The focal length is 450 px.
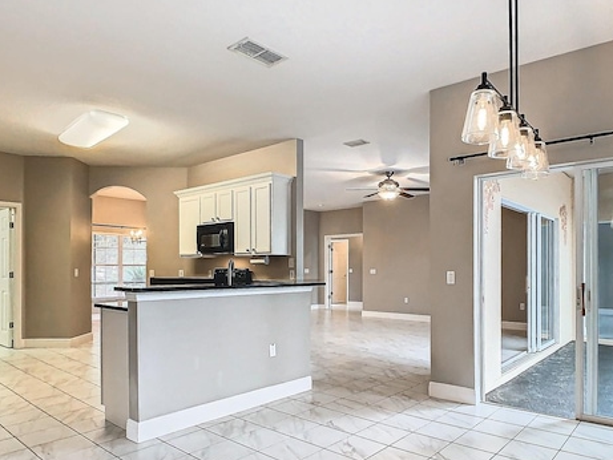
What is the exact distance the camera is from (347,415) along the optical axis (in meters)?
3.52

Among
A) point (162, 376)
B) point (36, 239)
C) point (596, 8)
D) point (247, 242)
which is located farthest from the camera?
point (36, 239)

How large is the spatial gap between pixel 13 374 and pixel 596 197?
6.19m

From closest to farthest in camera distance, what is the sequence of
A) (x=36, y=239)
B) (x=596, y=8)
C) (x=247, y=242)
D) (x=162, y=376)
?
(x=596, y=8) → (x=162, y=376) → (x=247, y=242) → (x=36, y=239)

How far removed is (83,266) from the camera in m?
7.31

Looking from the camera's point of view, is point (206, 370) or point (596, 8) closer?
point (596, 8)

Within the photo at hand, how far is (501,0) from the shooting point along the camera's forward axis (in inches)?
108

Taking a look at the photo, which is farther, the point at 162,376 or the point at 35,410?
the point at 35,410

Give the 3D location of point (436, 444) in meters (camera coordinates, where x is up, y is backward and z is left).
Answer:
(-1.46, -2.87, -0.88)

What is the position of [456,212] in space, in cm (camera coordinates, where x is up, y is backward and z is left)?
(16, -394, -135)

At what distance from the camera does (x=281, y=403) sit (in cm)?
391

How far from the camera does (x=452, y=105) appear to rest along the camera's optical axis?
400 centimetres

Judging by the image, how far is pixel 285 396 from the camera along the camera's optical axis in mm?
4084

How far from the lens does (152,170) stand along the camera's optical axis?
7560 mm

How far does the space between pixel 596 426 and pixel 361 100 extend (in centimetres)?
347

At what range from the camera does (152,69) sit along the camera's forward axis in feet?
12.8

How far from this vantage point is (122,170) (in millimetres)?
7607

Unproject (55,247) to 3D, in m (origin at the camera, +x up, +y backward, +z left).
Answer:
(-0.29, -7.01, 3.70)

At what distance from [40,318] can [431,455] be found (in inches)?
248

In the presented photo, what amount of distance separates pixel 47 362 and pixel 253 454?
166 inches

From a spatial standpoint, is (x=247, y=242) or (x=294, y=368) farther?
(x=247, y=242)

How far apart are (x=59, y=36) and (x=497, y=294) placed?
4.40 m

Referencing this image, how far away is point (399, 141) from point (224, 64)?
2.87 meters
